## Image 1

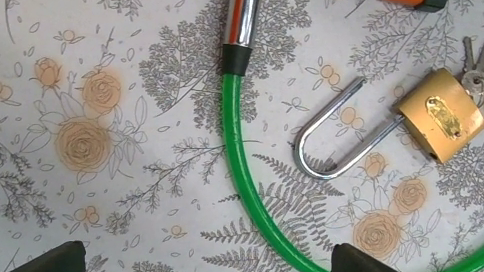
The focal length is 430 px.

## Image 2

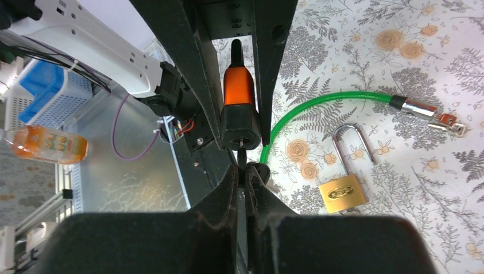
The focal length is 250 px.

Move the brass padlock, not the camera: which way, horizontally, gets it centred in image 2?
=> left
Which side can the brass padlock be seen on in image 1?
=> right
